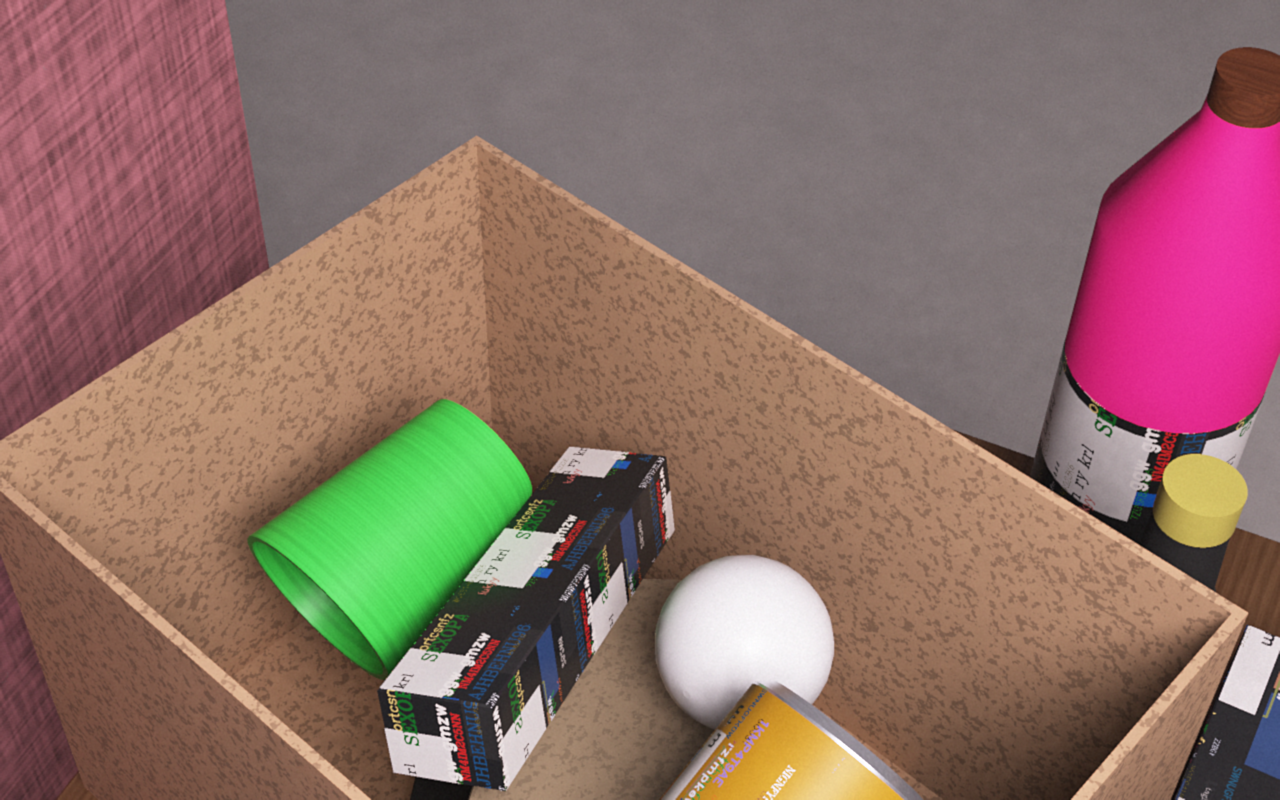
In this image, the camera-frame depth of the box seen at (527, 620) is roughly 71 centimeters.
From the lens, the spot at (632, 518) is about 78 centimeters away.
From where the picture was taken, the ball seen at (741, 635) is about 68 centimeters away.
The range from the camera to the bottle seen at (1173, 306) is 76 centimeters.
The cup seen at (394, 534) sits 74 centimeters from the camera.
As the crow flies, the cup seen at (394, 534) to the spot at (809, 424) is 17 centimeters.
